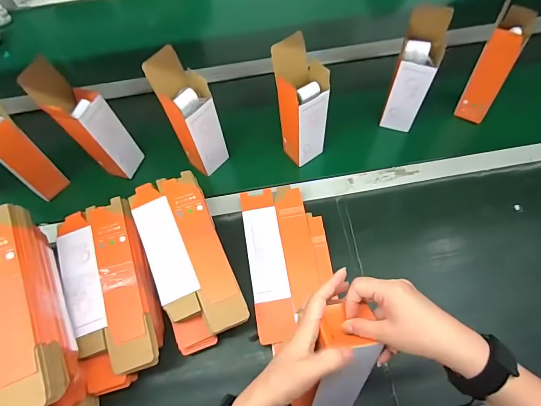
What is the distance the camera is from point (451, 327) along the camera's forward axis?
319 millimetres

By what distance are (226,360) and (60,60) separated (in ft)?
3.649

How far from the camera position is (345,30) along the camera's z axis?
1874 millimetres

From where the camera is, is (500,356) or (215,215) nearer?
(500,356)

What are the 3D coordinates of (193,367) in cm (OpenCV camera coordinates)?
(-12.9, 27.7, 58.4)

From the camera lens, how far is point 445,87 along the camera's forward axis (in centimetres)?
76.2

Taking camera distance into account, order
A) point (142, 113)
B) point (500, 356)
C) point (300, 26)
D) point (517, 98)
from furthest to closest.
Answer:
point (300, 26) > point (517, 98) > point (142, 113) > point (500, 356)

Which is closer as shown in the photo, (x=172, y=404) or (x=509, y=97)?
(x=172, y=404)

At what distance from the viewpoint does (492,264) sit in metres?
0.628

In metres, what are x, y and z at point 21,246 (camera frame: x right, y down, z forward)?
(-0.339, 0.061, 0.500)

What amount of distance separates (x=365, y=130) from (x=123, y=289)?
66.3cm

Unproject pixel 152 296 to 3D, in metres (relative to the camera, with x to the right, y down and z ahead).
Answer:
(-0.192, 0.154, 0.579)

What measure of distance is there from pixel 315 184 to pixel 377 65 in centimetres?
34.6

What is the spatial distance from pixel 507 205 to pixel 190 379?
25.97 inches

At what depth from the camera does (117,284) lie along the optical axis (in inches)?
21.80

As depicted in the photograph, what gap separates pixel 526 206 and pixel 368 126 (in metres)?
0.390

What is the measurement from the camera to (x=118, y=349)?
510 mm

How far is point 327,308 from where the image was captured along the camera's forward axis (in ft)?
1.263

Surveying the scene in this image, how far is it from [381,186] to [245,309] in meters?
0.365

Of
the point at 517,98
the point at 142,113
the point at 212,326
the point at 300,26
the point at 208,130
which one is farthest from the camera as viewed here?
the point at 300,26

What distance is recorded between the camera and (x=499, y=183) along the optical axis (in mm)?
670

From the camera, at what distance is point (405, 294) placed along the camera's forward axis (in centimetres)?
33.2

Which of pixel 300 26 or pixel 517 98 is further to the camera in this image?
pixel 300 26
